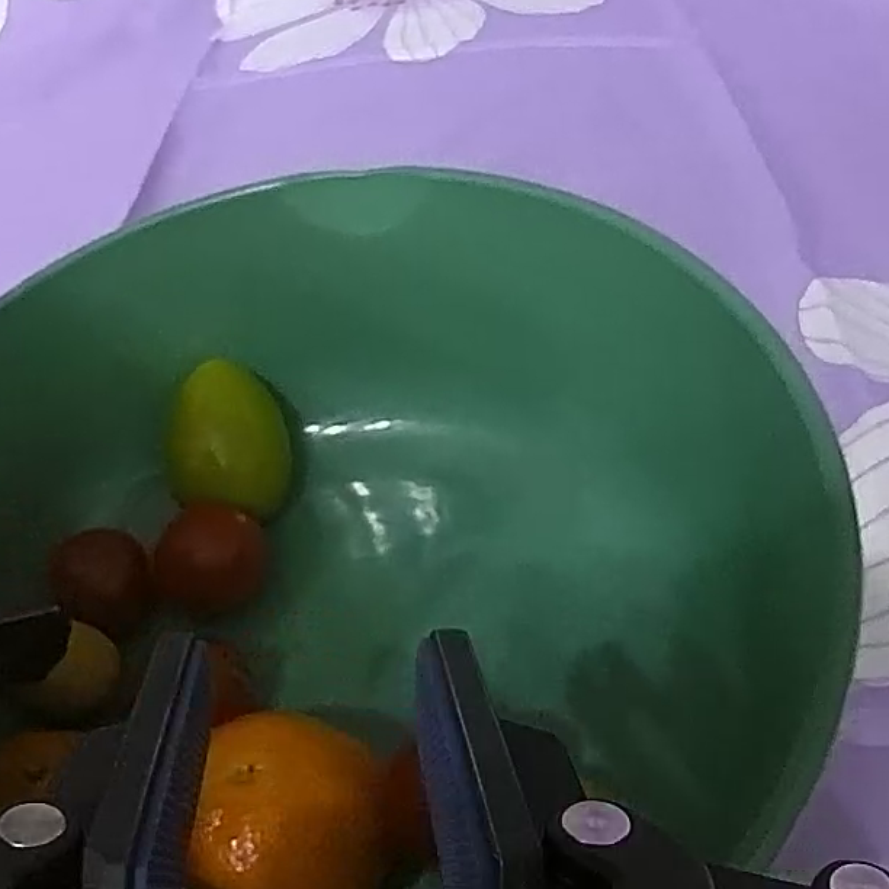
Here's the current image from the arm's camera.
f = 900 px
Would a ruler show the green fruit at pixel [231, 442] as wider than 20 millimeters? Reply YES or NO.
YES
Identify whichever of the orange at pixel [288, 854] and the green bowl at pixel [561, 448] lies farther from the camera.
green bowl
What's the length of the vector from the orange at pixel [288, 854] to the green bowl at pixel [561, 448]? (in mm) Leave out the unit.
120
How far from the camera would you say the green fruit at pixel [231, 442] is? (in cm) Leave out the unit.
23.0
